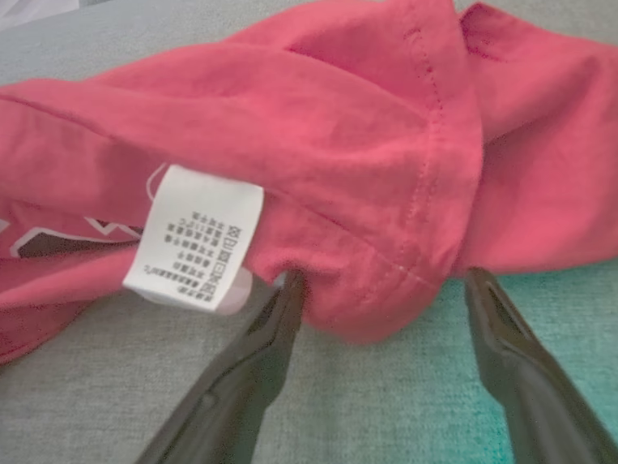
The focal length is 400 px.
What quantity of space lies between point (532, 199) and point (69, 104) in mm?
138

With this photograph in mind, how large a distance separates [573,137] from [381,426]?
0.327 feet

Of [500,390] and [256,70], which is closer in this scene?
[500,390]

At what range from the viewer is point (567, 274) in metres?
0.11

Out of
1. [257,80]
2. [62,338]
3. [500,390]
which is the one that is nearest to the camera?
[500,390]

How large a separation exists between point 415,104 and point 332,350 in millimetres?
79

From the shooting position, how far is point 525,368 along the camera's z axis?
0.07 metres

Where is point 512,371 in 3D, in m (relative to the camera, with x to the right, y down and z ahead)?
(0.039, 0.027, 0.070)

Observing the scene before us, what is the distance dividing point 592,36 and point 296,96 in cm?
14.2

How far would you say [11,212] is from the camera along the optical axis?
0.483ft

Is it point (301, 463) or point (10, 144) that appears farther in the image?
point (10, 144)

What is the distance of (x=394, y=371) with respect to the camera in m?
0.11

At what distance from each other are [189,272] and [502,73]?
0.11 m

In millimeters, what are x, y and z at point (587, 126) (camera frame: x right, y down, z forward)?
(79, -31, 104)

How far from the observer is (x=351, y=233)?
4.16 inches

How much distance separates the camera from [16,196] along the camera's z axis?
134 millimetres

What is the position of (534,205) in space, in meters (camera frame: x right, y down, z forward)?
(0.067, -0.008, 0.110)

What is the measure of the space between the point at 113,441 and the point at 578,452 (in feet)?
0.43

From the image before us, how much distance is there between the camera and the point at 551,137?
11.1 centimetres

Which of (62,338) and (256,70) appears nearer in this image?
(256,70)

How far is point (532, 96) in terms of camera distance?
111 mm

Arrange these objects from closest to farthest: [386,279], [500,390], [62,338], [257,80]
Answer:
[500,390] < [386,279] < [257,80] < [62,338]

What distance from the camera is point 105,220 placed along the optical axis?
131 mm
